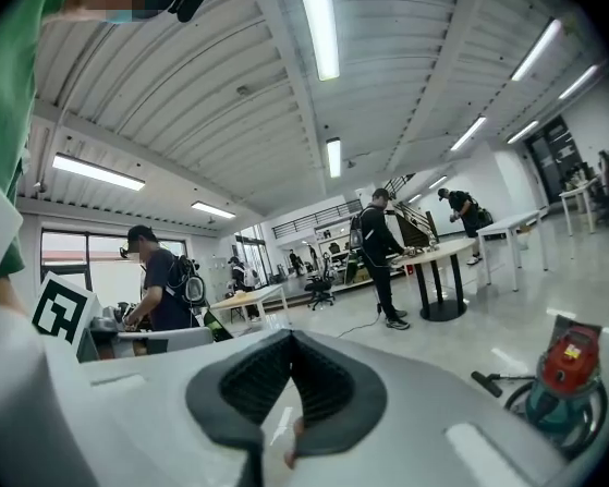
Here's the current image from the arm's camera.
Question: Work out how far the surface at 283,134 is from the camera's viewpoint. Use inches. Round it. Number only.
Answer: 85

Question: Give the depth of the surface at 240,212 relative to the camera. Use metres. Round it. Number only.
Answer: 4.15

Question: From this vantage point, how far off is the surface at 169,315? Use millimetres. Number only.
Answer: 763

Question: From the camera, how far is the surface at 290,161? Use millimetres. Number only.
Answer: 2874

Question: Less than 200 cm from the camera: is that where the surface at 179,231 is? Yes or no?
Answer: no

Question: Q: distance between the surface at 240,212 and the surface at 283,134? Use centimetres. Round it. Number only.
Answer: 256

